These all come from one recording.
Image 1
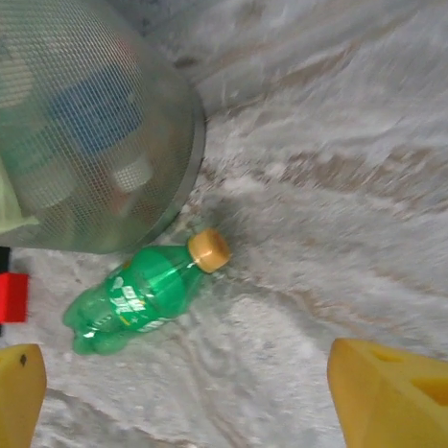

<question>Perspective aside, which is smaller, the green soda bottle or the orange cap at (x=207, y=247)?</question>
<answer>the orange cap</answer>
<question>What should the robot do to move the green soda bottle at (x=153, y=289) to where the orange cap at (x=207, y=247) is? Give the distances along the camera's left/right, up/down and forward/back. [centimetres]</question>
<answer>4.0 centimetres to the right, 3.2 centimetres up and 0.9 centimetres back</answer>
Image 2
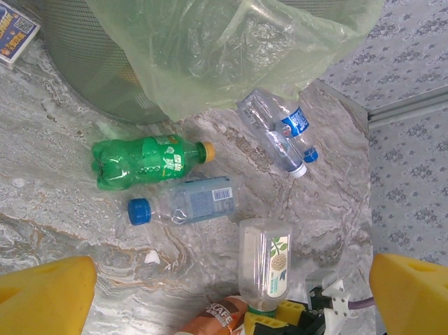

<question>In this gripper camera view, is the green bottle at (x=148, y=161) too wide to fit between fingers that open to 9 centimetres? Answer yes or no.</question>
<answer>no</answer>
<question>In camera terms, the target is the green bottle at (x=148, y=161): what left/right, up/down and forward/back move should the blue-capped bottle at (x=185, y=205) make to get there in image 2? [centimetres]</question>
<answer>4.2 centimetres to the left, 5.4 centimetres up and 2.1 centimetres back</answer>
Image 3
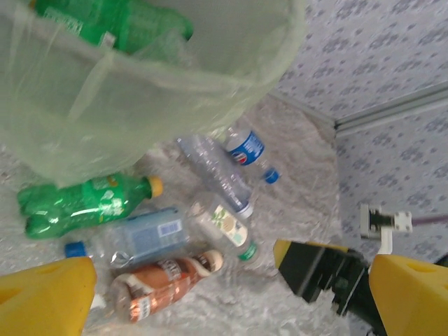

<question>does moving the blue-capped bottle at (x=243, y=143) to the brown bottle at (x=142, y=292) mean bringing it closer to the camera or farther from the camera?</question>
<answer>closer</answer>
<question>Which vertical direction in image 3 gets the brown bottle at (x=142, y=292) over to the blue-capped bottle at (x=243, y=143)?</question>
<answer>up</answer>
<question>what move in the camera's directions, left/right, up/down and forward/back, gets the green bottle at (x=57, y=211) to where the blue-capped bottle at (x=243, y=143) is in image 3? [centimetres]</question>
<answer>20.8 centimetres to the right, 8.8 centimetres up and 19.1 centimetres forward</answer>
